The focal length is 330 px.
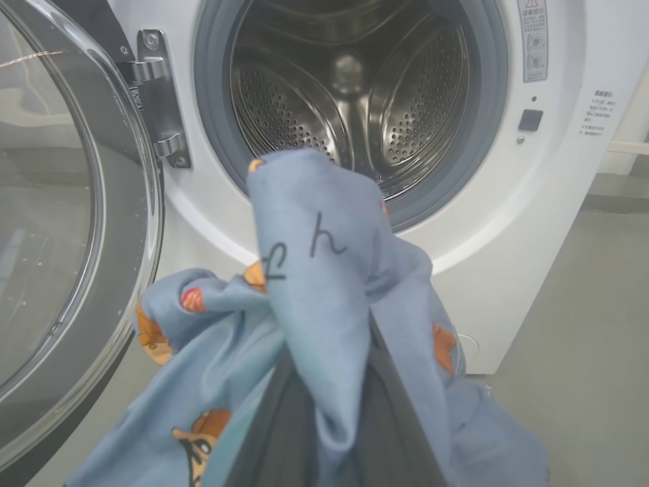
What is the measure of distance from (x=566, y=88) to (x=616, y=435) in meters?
0.548

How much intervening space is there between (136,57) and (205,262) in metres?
0.241

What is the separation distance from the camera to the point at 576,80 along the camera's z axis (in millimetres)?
313

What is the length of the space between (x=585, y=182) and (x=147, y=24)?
488 mm

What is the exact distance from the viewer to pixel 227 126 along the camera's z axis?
37.4 centimetres

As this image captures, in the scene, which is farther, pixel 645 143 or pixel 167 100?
pixel 645 143

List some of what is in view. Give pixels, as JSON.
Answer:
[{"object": "open door", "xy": [13, 236]}, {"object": "light blue garment", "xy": [318, 230]}]

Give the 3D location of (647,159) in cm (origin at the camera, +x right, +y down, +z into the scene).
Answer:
(131.6, -34.4, 124.8)

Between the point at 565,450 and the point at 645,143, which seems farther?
the point at 645,143

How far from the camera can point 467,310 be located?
48.7 centimetres

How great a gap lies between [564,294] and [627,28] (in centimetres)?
67.9

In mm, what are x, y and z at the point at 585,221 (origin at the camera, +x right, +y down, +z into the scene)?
(917, -76, 1111)

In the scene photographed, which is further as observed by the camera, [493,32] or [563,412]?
[563,412]

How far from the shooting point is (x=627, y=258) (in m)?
0.922

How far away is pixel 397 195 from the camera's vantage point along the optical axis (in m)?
0.431

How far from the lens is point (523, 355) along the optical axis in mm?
635

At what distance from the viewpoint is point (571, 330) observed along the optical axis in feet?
2.258

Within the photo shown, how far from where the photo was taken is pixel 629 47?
11.33 inches
